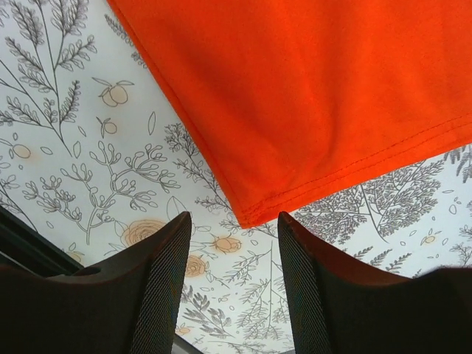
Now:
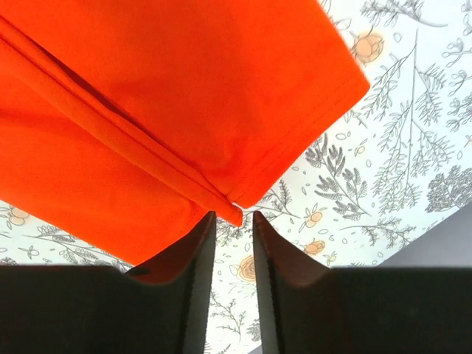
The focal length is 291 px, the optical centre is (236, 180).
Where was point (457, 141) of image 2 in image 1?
out of view
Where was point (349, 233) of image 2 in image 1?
out of view
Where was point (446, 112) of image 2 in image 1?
out of view
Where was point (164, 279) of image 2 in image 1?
on the gripper
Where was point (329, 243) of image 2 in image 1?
out of view
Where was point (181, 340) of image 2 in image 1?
on the gripper
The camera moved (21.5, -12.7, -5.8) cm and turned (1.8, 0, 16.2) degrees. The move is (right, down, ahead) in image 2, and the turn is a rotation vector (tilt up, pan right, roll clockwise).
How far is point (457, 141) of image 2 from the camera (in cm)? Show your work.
Match in image 1: out of view, so can't triangulate
Depth by eye ~ 24.0 cm
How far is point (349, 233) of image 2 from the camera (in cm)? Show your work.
Match in image 1: out of view, so can't triangulate
Depth by eye ~ 27.2 cm
